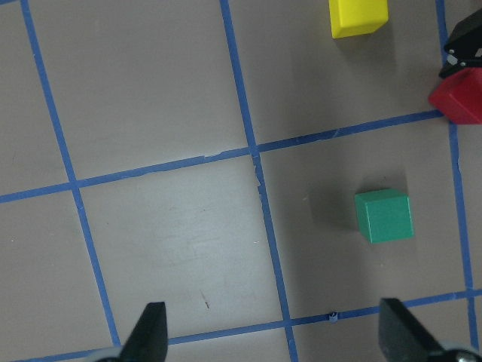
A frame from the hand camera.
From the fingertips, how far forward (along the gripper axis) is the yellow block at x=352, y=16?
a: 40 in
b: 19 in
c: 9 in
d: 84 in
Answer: c
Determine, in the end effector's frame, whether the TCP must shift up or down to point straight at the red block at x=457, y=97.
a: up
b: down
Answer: a
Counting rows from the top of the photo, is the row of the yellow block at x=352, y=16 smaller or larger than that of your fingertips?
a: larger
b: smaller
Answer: b
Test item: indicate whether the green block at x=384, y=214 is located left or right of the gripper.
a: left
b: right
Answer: b
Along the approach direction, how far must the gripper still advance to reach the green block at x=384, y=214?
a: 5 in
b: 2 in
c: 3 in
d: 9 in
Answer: d
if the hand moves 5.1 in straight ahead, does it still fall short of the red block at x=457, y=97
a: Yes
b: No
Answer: a
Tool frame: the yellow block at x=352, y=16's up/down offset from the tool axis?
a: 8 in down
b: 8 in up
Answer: b
